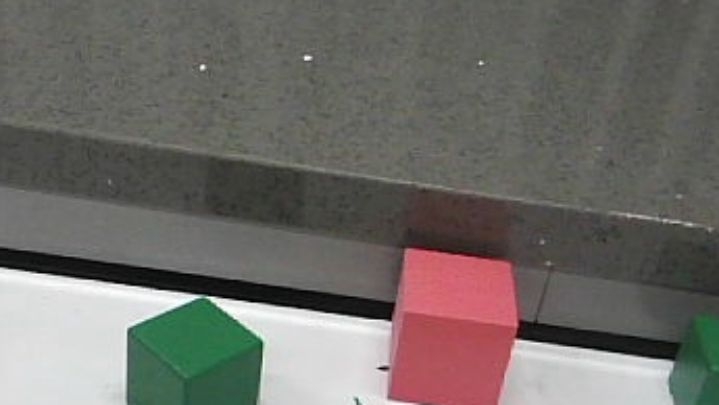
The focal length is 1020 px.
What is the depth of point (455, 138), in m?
0.604
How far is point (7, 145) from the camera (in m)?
0.554
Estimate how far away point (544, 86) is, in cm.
69.0
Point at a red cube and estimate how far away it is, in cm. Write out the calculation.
Position in the image: (453, 330)
Edges: (395, 322), (513, 339)
Span in pixels = sqrt((513 - 395)**2 + (339 - 322)**2) = 119 px
True span ~ 6.0 cm
Depth = focal length * true span / span in pixels = 1020 * 6.0 / 119 = 51.4 cm
